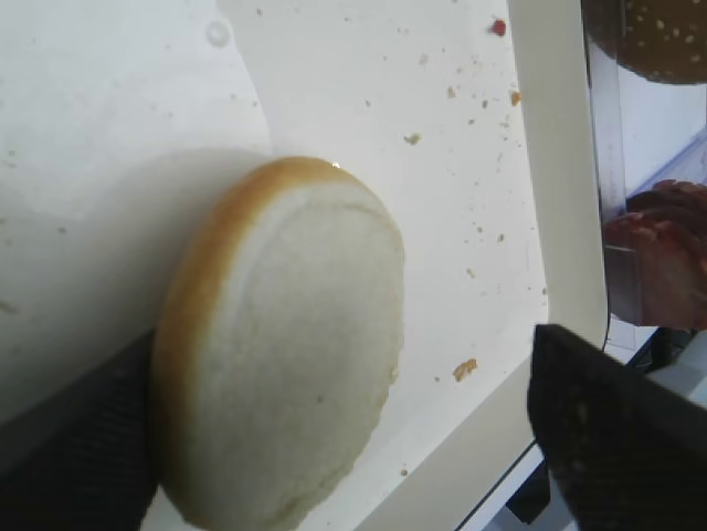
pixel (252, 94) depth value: 14.4 centimeters
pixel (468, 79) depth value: 19.6 centimeters
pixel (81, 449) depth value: 7.9 centimeters
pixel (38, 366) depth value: 12.3 centimeters
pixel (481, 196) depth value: 21.2 centimeters
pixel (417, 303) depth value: 19.9 centimeters
